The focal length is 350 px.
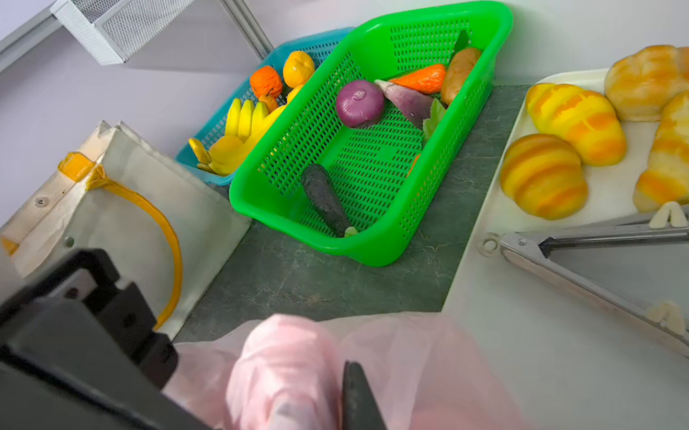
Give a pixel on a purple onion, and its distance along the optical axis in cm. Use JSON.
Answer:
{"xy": [359, 103], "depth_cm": 51.6}

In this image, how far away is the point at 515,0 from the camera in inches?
16.76

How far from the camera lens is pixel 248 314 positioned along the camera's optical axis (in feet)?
1.536

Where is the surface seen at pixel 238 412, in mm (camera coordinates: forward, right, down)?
(101, -30, 51)

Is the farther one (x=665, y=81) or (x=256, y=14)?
(x=256, y=14)

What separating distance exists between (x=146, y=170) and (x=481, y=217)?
16.41 inches

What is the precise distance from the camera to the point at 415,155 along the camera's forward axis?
475 mm

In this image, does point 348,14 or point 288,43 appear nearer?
point 348,14

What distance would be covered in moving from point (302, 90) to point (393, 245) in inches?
11.11

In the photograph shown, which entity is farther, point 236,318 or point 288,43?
point 288,43

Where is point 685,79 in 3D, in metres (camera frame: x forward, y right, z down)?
(0.313, 0.295, -0.112)

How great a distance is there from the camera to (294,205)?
52.3 centimetres

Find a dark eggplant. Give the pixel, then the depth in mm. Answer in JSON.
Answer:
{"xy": [326, 200], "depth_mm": 455}

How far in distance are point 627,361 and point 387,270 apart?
0.206 m

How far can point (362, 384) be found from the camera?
8.7 cm

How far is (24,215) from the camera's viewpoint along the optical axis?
49.0cm

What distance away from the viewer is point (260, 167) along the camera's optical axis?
489mm

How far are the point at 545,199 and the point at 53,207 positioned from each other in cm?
65.3

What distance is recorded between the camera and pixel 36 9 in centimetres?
51.6
